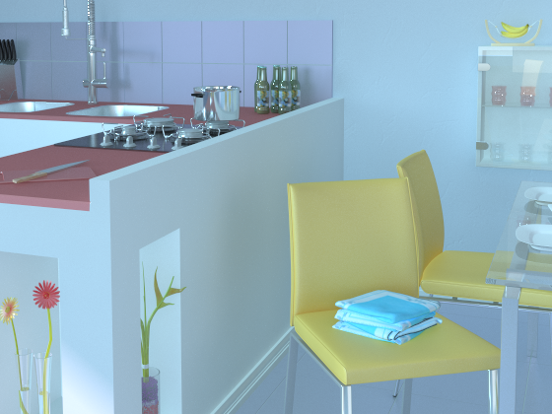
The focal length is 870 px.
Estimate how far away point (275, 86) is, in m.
3.561
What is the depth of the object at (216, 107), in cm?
293.6
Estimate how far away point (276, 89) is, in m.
3.501
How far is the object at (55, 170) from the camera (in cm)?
221.1
